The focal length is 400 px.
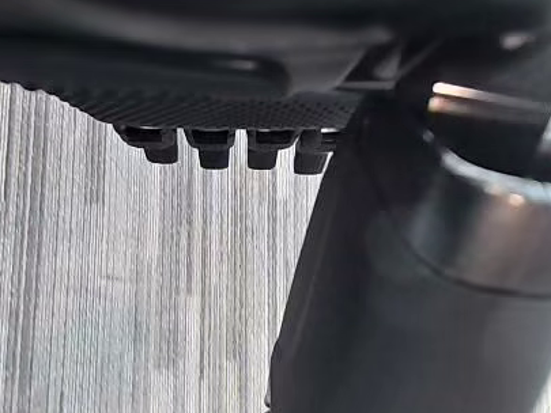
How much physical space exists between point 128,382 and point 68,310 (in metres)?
0.13

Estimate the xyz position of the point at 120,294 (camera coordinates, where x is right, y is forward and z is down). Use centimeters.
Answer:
(-21.0, 53.2, 11.9)

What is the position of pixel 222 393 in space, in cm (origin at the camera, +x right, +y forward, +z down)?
(-7.8, 58.5, 27.4)

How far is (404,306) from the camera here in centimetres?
5.4

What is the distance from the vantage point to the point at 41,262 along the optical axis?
49.8cm

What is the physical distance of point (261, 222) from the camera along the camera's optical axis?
24.64 inches

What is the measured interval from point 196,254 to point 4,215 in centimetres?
25.1

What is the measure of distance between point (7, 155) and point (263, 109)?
1.785 ft

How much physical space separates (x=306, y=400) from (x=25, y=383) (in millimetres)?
562

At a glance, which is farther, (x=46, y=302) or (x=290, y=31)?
(x=46, y=302)

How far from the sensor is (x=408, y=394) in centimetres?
5.7

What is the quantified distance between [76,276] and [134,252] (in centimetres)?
7.8

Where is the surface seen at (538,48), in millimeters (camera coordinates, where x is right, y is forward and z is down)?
(33, 53, -20)

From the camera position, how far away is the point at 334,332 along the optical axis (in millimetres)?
59

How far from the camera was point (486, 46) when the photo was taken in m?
0.05

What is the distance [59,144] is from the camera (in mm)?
515

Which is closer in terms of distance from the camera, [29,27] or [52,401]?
[29,27]

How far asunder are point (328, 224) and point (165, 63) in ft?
0.11

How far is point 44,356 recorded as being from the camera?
0.49 metres

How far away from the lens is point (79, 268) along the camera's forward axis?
51.5cm

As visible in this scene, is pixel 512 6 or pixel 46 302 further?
pixel 46 302
